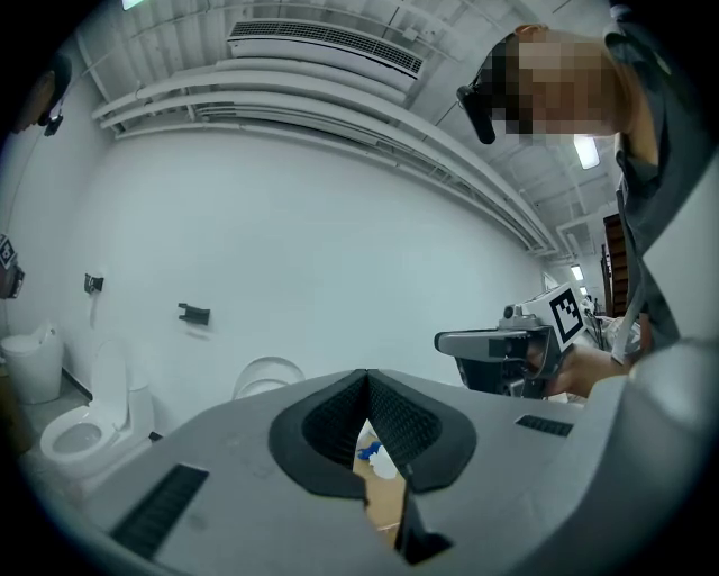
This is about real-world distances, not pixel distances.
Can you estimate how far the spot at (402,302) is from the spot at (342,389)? approx 1132 millimetres
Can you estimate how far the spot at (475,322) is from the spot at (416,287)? approx 783 millimetres
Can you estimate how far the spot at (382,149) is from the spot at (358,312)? approx 1375 millimetres
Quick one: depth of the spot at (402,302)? The camera is 1176 millimetres from the spot at (402,302).
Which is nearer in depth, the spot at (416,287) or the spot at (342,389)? The spot at (342,389) is closer.
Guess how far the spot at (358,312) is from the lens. Roughly 1061 millimetres.
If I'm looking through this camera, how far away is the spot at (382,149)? The spot at (382,149) sits about 1229 millimetres away.
